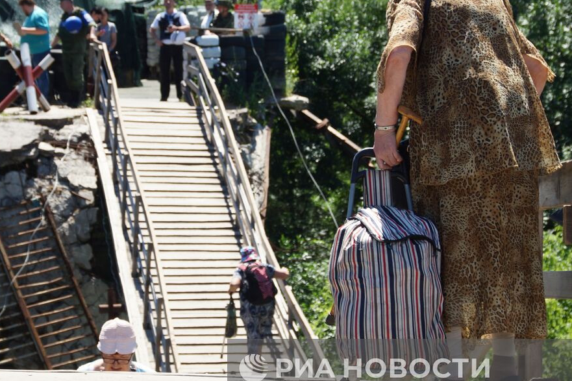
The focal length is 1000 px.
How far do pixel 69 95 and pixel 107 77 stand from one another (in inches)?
40.3

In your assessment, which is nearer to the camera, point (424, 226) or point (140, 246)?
point (424, 226)

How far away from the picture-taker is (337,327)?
393cm

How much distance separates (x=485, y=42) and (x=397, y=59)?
38cm

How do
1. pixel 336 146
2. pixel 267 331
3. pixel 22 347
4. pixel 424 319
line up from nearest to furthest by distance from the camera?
pixel 424 319, pixel 267 331, pixel 22 347, pixel 336 146

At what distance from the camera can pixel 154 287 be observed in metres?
10.3

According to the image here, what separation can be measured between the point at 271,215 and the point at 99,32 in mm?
4120

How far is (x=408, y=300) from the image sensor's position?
12.7ft

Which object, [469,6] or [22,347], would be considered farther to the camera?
[22,347]

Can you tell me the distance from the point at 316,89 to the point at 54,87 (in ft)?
17.4

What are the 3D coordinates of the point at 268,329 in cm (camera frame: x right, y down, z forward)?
(-17, 131, 947)

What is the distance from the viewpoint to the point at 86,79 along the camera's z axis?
15.7m

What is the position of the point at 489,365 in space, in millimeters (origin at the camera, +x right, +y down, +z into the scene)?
(854, 733, 4265)

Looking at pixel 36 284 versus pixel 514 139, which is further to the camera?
pixel 36 284

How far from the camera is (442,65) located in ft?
13.3

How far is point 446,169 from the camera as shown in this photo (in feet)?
13.1

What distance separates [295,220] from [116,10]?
17.7ft

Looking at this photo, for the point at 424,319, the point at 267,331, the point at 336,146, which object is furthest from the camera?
the point at 336,146

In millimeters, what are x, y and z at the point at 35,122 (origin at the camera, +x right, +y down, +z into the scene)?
(-3441, -928, 13562)

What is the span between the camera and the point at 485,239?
4.02 meters

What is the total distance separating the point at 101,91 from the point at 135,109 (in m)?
0.57

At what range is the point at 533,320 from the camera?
410 cm

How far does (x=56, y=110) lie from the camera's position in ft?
46.3
